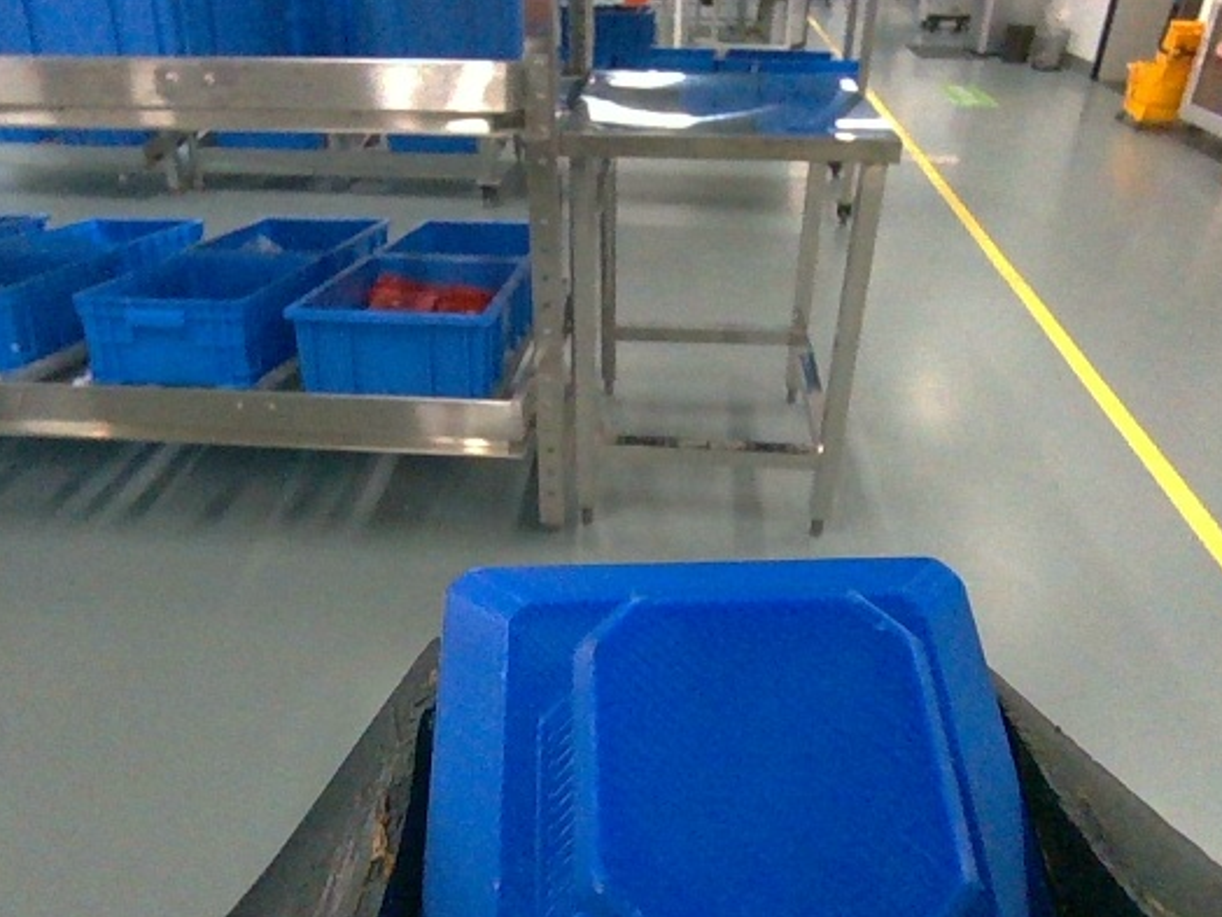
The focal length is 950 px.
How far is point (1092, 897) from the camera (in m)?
0.07
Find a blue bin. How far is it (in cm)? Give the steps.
Position in the image: (719, 775)
Endpoints: (432, 778), (1015, 778)
Apparent size = 1015 - 432 = 583 px
Real size ≈ 4.5 cm
Distance from the camera = focal length * real size / apparent size = 950 * 4.5 / 583 = 7.3 cm
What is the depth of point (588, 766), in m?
0.07
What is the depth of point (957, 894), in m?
0.07
